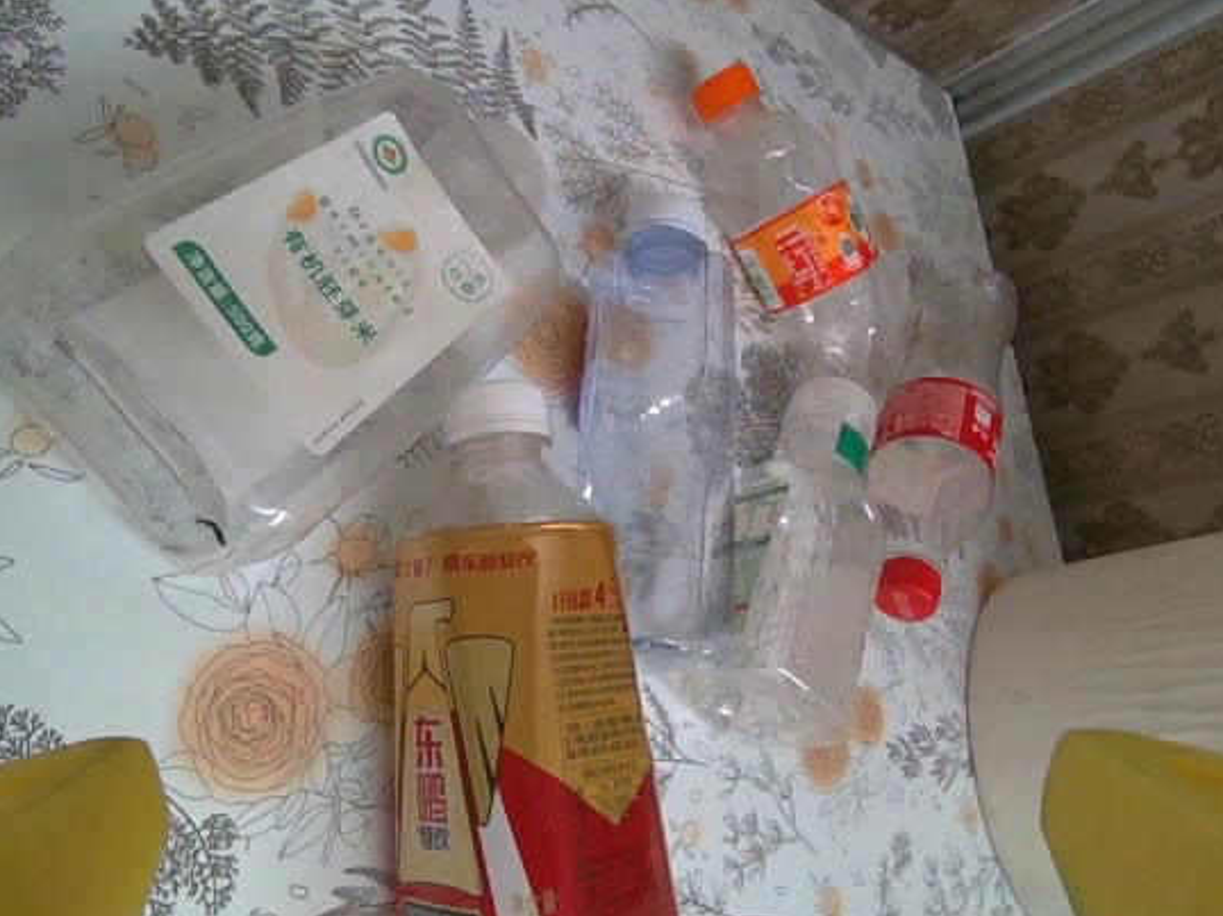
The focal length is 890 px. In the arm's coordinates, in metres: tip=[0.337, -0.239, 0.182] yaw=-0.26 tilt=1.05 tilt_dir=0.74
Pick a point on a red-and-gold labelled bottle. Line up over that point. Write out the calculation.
Red-and-gold labelled bottle: pixel (535, 794)
Spot straight below the gripper: (118, 787)
Offset right in the image ≈ 0.076 m
Offset up in the image ≈ -0.002 m
Image right, in the arm's axes = (cos(yaw), sin(yaw)) = (cos(-0.26), sin(-0.26)) = (0.966, -0.257)
Image up, in the arm's axes = (-sin(yaw), cos(yaw)) = (0.257, 0.966)
Move = offset right · image right + offset up · image up = 0.076 · (0.966, -0.257) + (-0.002) · (0.257, 0.966) = (0.073, -0.021) m
New position = tip + move = (0.337, -0.239) + (0.073, -0.021) = (0.410, -0.260) m
Length of the move = √(0.073² + (-0.021)²) = 0.076 m
Already lined up (within 0.02 m)? 0.076 ≥ 0.02, so no
